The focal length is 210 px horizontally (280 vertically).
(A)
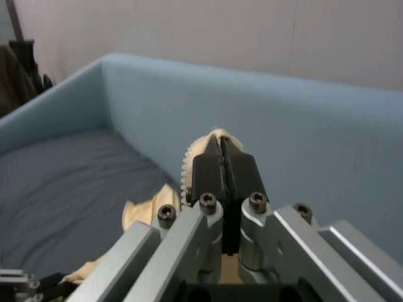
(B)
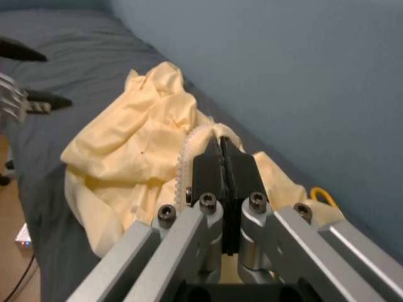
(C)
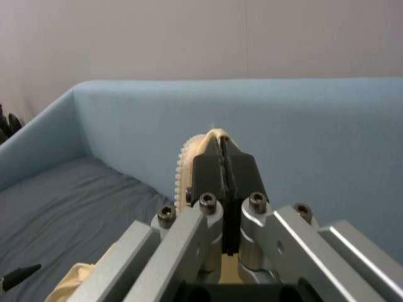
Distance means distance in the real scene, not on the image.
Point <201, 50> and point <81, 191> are 73.3 cm apart.
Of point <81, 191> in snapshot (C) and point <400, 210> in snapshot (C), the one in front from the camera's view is point <400, 210> in snapshot (C).
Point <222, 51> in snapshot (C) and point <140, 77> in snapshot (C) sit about 50.0 cm from each other.
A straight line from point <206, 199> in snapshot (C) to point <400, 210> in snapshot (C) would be 55.7 cm long.
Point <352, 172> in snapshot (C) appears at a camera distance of 47.4 cm.
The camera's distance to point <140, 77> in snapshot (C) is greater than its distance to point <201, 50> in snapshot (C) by 26.5 cm.
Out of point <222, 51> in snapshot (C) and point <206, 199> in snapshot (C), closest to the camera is point <206, 199> in snapshot (C).
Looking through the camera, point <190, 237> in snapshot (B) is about 7.3 cm away.
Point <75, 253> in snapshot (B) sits 33.2 cm from the camera.
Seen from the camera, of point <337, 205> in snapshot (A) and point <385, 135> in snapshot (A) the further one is point <337, 205> in snapshot (A).
